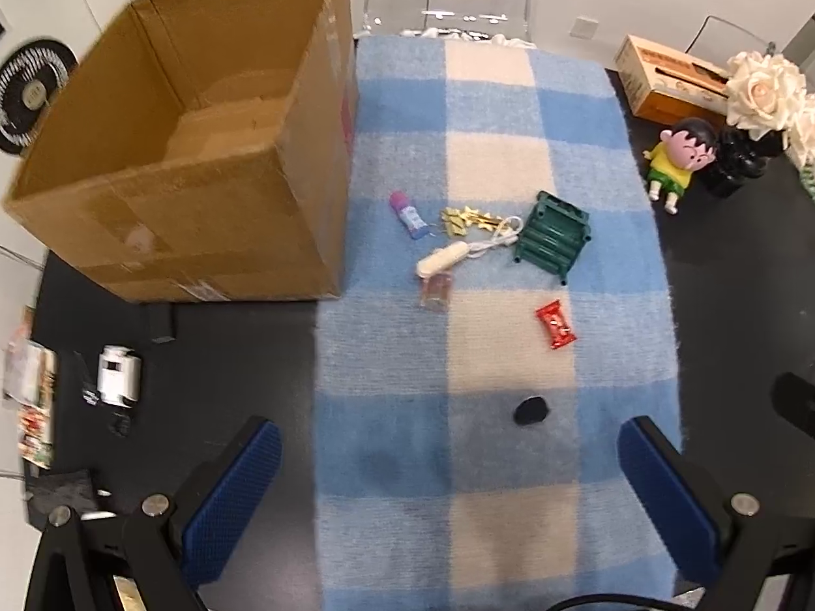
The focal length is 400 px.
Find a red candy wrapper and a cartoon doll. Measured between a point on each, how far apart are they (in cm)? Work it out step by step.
Red candy wrapper: pixel (551, 316), depth ≈ 40.0 cm
Cartoon doll: pixel (686, 149), depth ≈ 41.6 cm
Gap across the image ≈ 28.5 cm
Depth gap = 41.6 - 40.0 = 1.6 cm
Straight-line distance = sqrt(gap across the image^2 + depth gap^2) = sqrt(28.5^2 + 1.6^2) = 28.5 cm
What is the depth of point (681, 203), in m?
0.483
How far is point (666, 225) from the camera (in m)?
0.468
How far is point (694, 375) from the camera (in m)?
0.410
